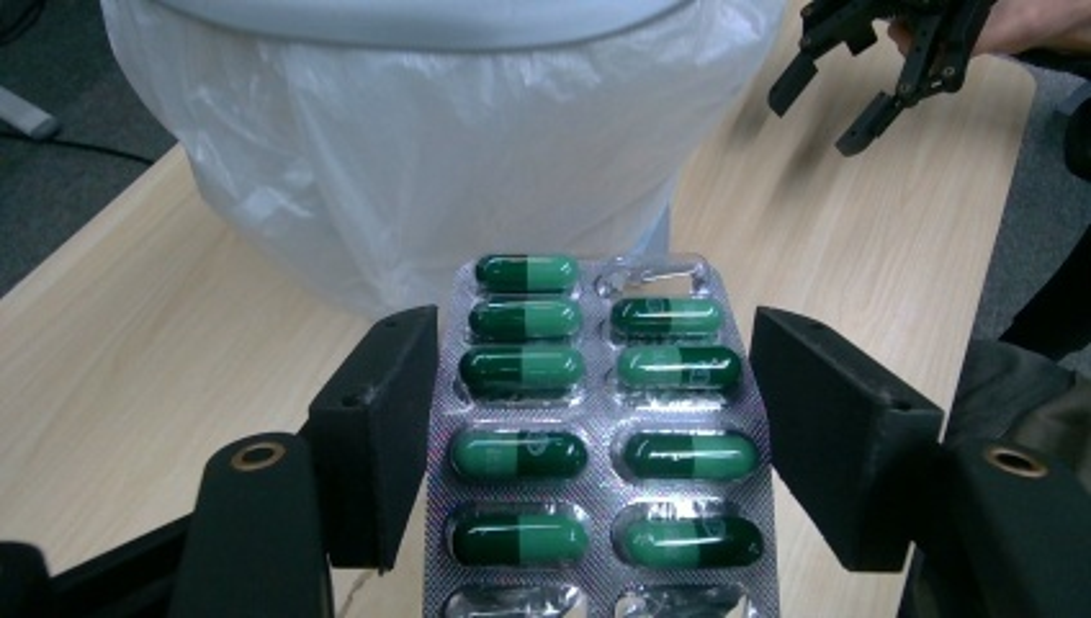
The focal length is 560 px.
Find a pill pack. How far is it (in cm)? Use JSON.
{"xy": [600, 426], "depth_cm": 8.1}
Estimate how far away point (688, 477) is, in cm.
7.6
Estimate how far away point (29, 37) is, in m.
1.512
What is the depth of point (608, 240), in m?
0.250
